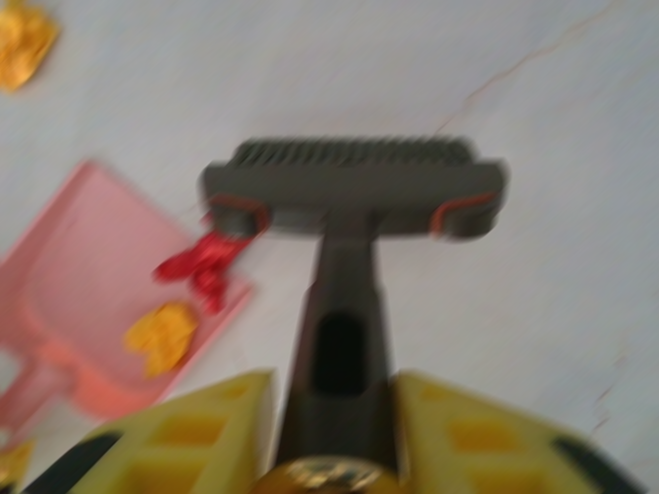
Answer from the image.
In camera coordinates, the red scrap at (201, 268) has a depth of 26 centimetres.
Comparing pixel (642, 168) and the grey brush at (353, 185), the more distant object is pixel (642, 168).
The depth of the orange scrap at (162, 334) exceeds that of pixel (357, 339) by 17 centimetres.
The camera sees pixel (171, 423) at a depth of 7 centimetres.
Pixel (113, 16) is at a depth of 27 centimetres.
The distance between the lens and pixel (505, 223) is 26 centimetres.
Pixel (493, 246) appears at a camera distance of 26 centimetres.
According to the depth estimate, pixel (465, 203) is 17 centimetres from the camera.
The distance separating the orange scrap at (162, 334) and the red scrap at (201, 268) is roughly 5 centimetres.
